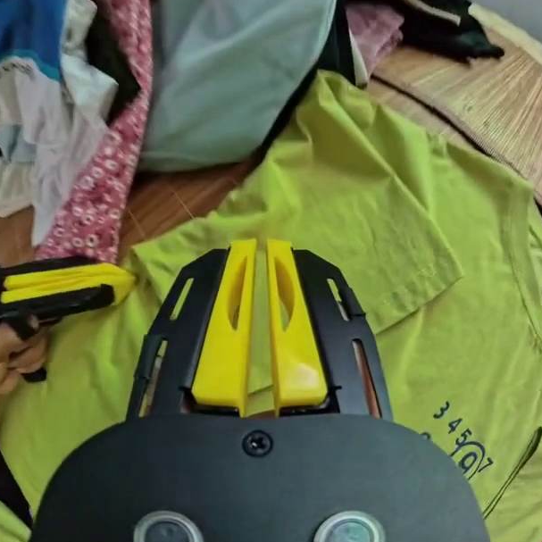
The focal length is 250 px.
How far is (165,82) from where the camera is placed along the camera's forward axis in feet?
0.681

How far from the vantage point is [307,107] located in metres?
0.218

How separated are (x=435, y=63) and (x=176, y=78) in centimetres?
42.4

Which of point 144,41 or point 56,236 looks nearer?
point 144,41

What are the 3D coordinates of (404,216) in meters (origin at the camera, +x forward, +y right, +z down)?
(0.220, 0.131, -0.051)

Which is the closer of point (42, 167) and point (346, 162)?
point (346, 162)

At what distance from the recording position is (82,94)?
0.177 metres

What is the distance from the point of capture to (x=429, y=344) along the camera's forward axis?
0.625 feet

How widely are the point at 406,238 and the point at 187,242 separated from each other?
0.690ft

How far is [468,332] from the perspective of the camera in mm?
186

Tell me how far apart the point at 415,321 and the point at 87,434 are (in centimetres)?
36.0

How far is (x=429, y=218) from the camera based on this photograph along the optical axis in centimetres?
21.2

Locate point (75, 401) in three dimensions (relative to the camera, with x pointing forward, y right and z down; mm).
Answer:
(211, -222, 155)

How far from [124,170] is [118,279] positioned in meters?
0.116

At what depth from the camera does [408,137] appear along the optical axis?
0.744 ft

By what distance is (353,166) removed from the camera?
22.7 cm

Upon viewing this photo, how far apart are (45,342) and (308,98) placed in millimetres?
419

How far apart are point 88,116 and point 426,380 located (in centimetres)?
42.1

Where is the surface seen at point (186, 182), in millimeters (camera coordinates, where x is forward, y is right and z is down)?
(280, -103, -107)

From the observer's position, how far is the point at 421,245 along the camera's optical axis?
0.214 m

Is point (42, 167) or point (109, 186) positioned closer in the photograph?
point (109, 186)
